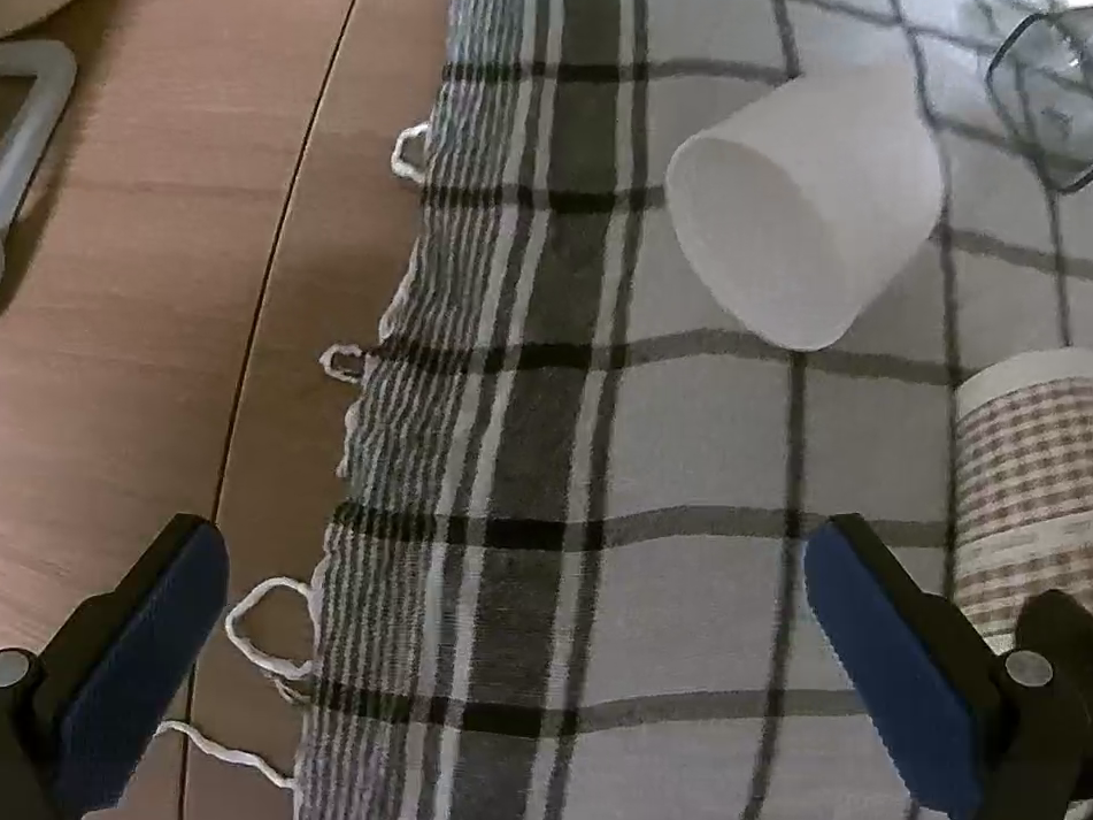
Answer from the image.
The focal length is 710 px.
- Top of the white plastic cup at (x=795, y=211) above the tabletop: 6.9 cm.
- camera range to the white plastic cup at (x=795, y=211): 16.8 cm.
